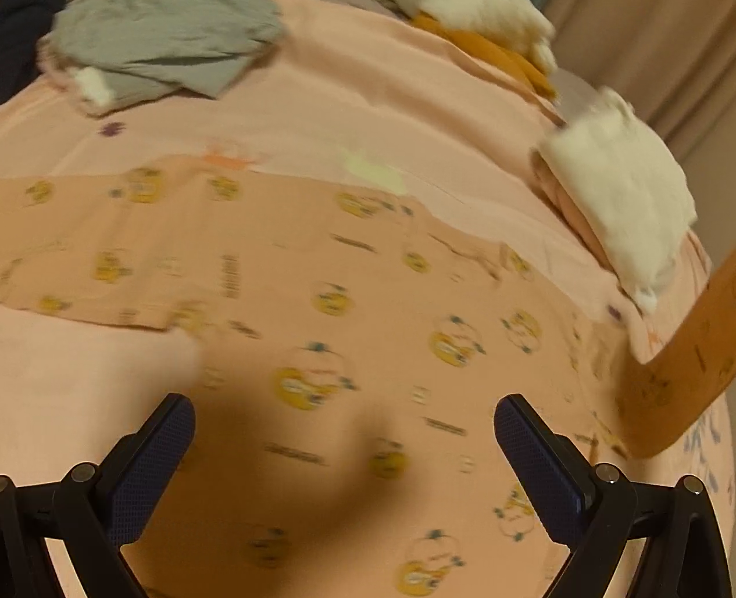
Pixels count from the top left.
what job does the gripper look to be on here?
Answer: Handling or folding laundry
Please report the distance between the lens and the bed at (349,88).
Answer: 0.409 metres
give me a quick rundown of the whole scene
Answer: A long-sleeved peach top is spread out on a bed with a light peach cover, with two dark gripper jaws in the foreground. A crumpled grey-green cloth sits at the top left, and fluffy white items lie toward the top and right. A beige curtain hangs in the top right corner.
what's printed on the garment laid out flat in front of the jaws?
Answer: Small yellow cartoon characters and text
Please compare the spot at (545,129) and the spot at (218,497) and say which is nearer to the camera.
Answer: the spot at (218,497)
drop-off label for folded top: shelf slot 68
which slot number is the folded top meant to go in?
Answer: Slot 68
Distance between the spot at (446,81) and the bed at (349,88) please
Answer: 0.131 metres
